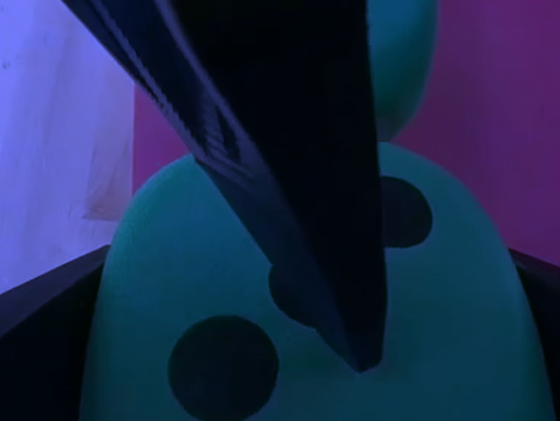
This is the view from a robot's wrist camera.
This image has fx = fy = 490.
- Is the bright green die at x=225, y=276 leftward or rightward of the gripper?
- left
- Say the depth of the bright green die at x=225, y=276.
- I'd estimate 8.1 centimeters.
